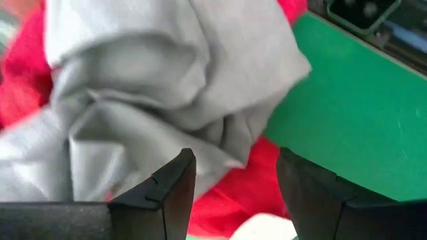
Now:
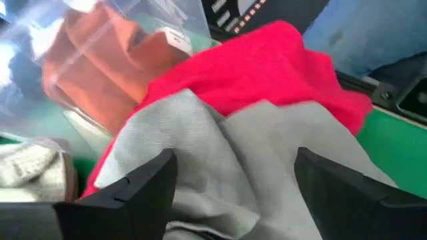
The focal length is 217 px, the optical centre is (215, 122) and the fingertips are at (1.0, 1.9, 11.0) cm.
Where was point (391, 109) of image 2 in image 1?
[322, 14]
